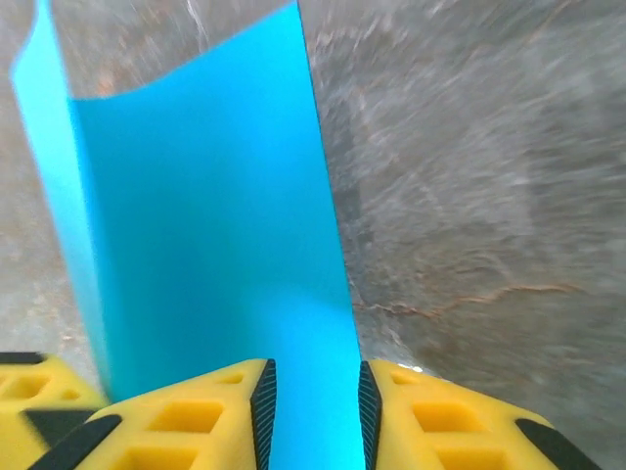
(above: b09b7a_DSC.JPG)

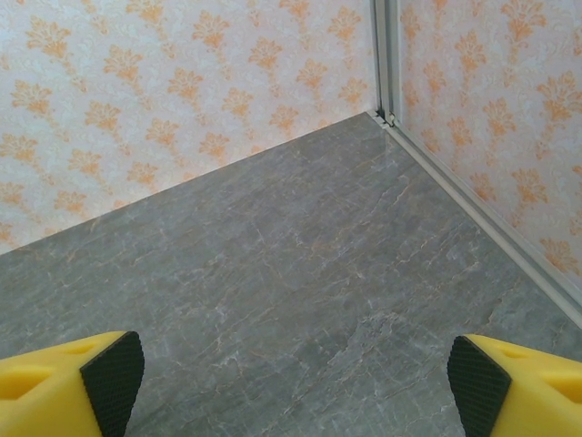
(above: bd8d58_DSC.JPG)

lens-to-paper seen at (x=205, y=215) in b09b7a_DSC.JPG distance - 12.7 centimetres
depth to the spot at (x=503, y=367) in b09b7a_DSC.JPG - 8.7 centimetres
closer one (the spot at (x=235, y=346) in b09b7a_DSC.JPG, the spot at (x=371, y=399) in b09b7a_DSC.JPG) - The spot at (x=371, y=399) in b09b7a_DSC.JPG
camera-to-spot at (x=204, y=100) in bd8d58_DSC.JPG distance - 60.9 centimetres
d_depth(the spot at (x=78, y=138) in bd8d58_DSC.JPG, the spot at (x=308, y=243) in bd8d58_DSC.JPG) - 7.7 centimetres
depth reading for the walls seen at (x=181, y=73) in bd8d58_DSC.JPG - 57.0 centimetres
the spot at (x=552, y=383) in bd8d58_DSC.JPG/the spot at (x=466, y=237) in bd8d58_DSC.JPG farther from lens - The spot at (x=466, y=237) in bd8d58_DSC.JPG
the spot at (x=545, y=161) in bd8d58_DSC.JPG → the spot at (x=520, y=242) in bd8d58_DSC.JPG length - 10.5 centimetres
